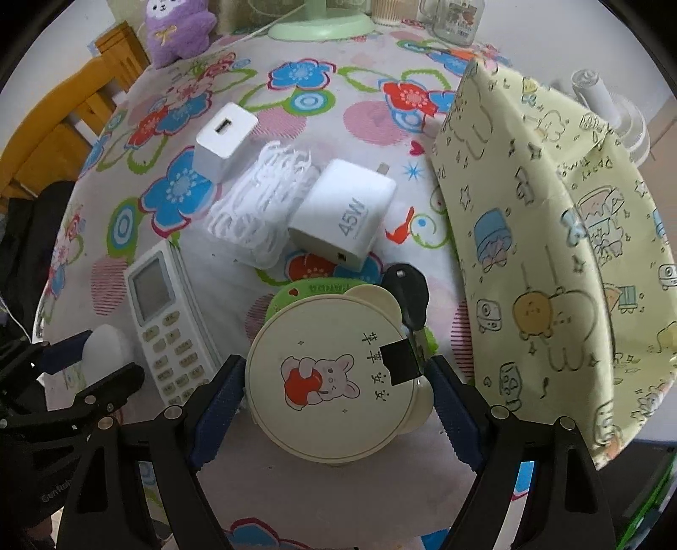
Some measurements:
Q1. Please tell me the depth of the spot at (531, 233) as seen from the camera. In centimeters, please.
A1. 7.8 cm

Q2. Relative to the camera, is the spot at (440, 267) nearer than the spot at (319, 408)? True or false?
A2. false

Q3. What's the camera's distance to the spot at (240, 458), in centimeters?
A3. 12.8 cm

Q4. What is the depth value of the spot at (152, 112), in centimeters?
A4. 21.3 cm

